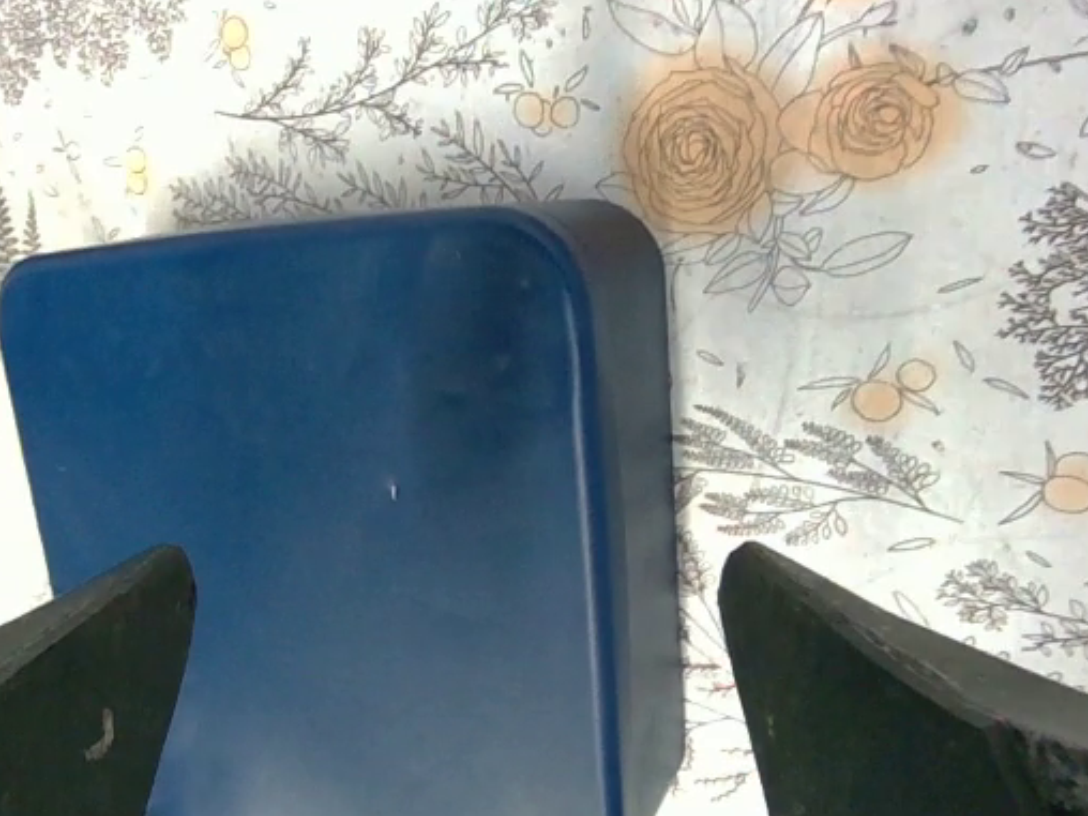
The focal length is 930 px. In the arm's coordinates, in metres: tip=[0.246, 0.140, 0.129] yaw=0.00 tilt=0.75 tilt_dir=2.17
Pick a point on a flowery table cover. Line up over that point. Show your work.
Flowery table cover: at (971, 140)
Where the gripper would land: (600, 459)
Offset right in the picture ≈ 0.066 m
Offset up in the picture ≈ 0.068 m
Picture right, in the arm's axes = (cos(yaw), sin(yaw)) = (cos(0.00), sin(0.00)) = (1.000, 0.000)
Picture up, in the arm's axes = (-sin(yaw), cos(yaw)) = (0.000, 1.000)
Move = offset right * picture right + offset up * picture up = 0.066 * (1.000, 0.000) + 0.068 * (0.000, 1.000) = (0.066, 0.068) m
New position = tip + move = (0.246, 0.140) + (0.066, 0.068) = (0.312, 0.208) m
Length of the move = sqrt(0.066^2 + 0.068^2) = 0.095 m
Lined up already (within 0.02 m)? 0.095 >= 0.02, so no
